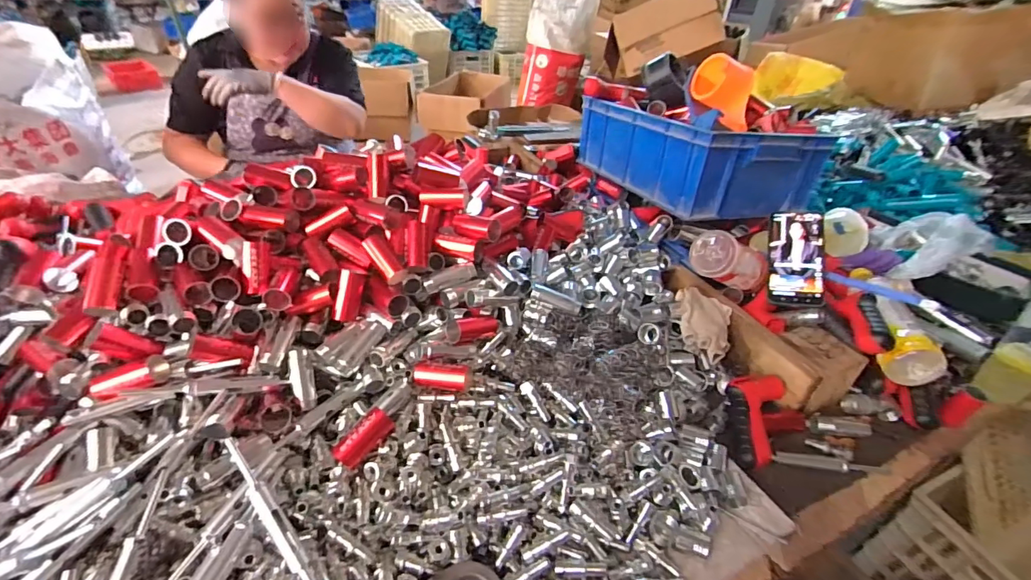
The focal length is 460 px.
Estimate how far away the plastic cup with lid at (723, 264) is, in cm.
70.2
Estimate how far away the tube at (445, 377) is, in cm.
52.7
